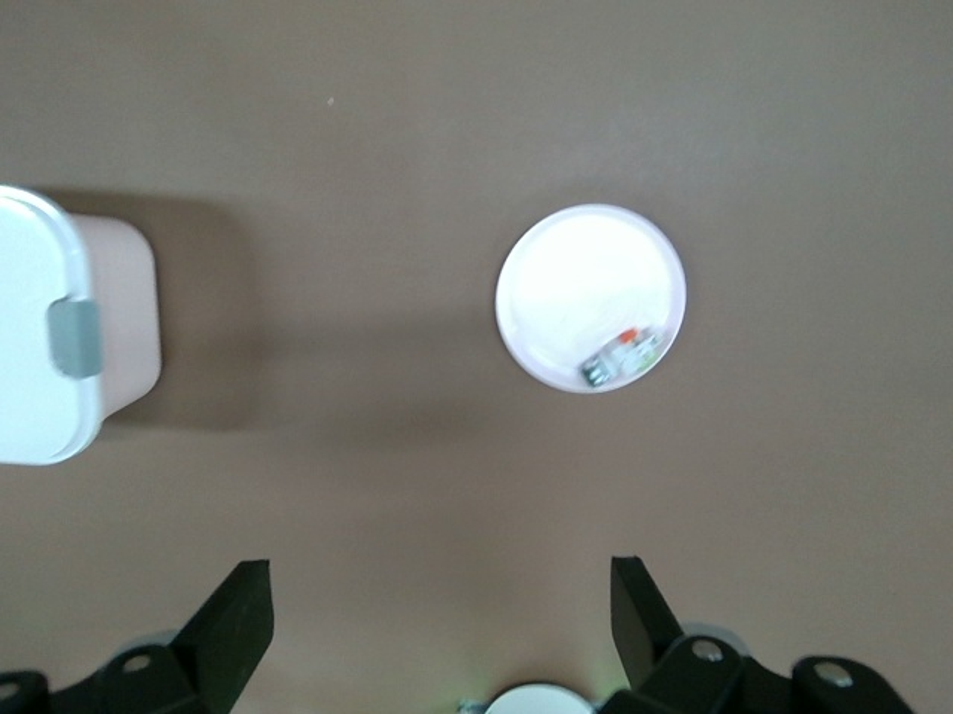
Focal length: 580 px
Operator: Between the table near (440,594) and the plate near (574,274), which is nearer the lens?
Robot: The plate.
